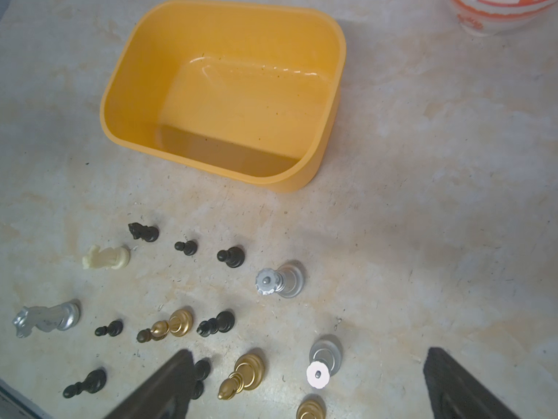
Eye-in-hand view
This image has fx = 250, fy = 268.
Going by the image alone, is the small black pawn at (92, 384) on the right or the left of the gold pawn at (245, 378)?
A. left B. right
A
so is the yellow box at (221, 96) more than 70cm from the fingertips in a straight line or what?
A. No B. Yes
A
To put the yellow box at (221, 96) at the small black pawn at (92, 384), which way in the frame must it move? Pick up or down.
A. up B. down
B
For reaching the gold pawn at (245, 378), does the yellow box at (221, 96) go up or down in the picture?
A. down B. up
A
